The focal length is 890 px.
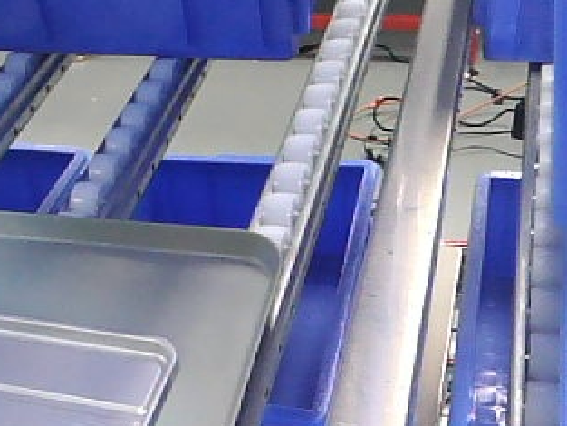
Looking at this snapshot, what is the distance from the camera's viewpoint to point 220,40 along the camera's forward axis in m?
0.859

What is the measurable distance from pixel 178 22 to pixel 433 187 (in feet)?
1.238

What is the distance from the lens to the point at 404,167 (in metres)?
0.593

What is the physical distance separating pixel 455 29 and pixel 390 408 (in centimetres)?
37.2

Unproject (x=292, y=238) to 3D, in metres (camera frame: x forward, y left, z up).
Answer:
(0.600, -0.006, -0.017)

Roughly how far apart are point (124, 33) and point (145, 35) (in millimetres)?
23

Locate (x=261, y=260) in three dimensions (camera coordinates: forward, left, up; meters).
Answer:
(0.553, 0.013, -0.029)

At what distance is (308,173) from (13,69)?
419 millimetres

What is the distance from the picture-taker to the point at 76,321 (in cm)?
54.3

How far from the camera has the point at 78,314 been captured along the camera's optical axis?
54.8 centimetres

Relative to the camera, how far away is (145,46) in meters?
0.885

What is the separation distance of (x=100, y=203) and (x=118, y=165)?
0.136 feet

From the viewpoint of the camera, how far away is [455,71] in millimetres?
678

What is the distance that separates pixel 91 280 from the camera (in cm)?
56.5

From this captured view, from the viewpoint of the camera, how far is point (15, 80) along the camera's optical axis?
2.955 feet

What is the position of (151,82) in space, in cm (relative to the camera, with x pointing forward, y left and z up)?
(83.8, 12.3, 12.2)

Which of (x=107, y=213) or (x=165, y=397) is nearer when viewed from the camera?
(x=165, y=397)

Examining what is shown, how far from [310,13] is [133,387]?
462mm

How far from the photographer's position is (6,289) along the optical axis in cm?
58.3
